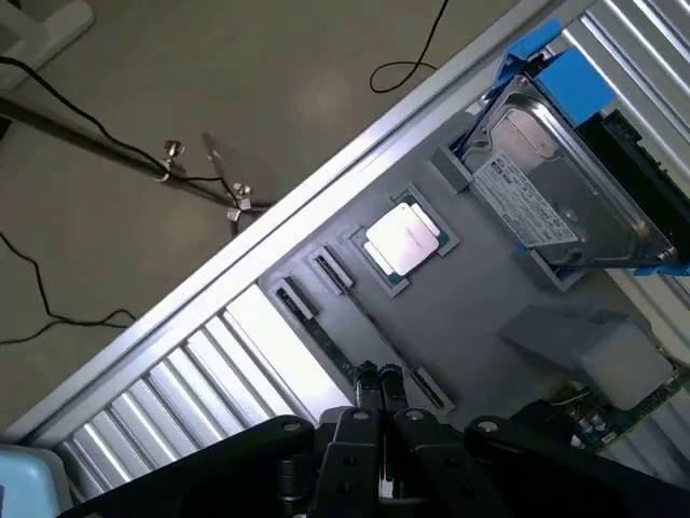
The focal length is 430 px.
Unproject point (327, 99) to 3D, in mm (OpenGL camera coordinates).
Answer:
(-49, 467, -1207)

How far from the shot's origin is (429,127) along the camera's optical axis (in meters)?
0.322

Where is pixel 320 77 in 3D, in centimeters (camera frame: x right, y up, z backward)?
(-6.7, 53.5, -121.2)

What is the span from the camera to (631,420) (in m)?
0.233

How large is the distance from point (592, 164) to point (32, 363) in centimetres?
148.1

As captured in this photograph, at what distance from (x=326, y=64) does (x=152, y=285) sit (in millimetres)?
801

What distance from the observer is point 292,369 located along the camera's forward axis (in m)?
0.322

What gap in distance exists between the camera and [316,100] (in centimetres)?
120.8

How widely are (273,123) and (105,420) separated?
1.025 m

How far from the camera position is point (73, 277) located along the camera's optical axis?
3.976 feet

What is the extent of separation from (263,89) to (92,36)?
1.817ft

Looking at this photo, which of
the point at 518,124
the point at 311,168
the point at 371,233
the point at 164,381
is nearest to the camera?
the point at 518,124

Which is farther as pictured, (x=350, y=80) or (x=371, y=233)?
(x=350, y=80)

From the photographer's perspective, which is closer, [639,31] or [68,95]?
[639,31]

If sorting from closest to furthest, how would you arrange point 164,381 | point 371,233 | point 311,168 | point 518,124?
1. point 518,124
2. point 371,233
3. point 164,381
4. point 311,168

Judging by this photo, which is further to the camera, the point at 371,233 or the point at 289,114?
the point at 289,114

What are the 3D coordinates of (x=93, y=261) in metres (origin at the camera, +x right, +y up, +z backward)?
(-0.721, 0.006, -1.209)

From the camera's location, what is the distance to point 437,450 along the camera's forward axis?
0.297ft

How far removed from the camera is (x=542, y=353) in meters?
0.226

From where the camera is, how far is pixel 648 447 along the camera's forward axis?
1.019 ft

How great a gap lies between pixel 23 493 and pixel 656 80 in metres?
0.545

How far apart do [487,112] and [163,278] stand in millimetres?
1144

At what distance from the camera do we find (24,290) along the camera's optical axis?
1.221 meters
